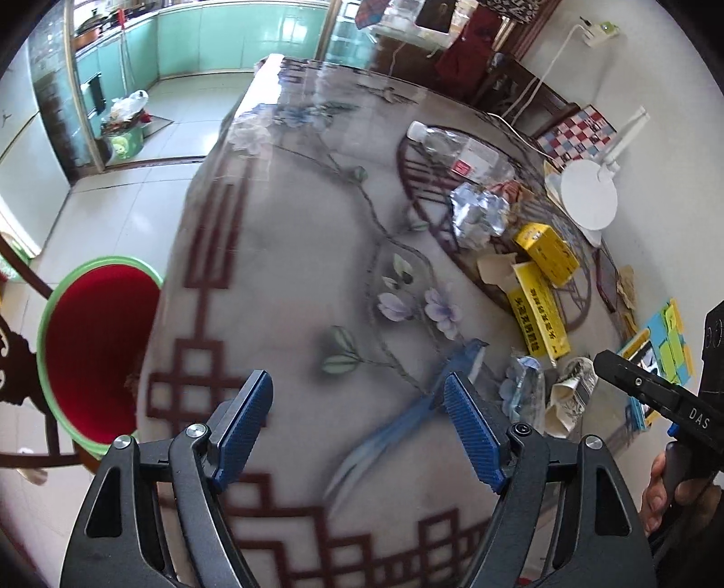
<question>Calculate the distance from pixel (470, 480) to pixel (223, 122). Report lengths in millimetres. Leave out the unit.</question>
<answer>543</answer>
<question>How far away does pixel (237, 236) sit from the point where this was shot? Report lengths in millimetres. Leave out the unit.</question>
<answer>232</answer>
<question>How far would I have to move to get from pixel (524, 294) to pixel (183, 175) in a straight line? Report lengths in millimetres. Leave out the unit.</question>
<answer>1472</answer>
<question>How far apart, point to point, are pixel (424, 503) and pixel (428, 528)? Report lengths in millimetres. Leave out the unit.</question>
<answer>26</answer>
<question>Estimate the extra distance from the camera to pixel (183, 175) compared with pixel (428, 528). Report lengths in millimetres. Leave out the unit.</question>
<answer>933</answer>
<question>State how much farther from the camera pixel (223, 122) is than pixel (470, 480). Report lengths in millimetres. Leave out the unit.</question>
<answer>133</answer>
